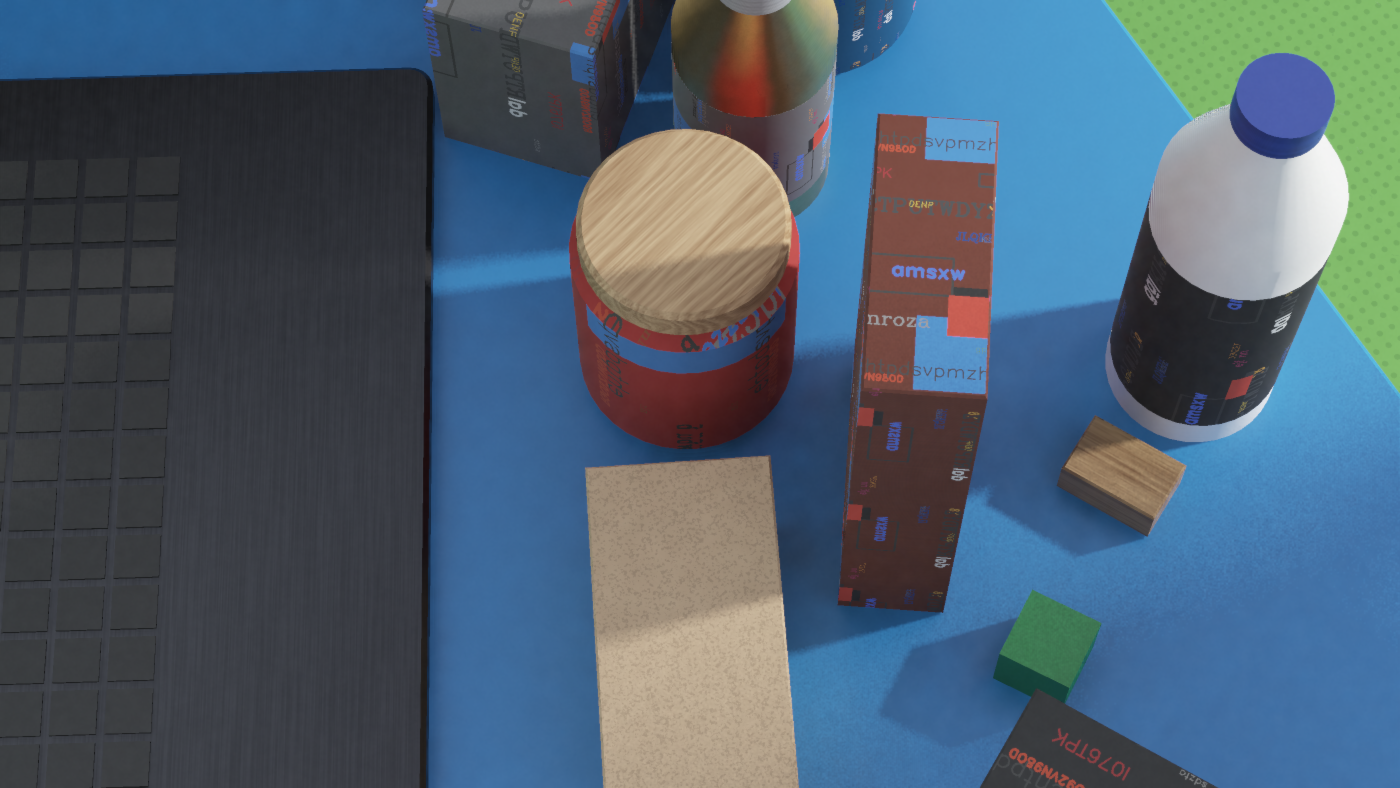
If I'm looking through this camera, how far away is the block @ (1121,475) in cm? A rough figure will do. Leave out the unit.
102
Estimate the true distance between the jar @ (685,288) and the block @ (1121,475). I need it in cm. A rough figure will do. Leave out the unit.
18
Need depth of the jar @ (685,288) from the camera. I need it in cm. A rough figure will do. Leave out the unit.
95
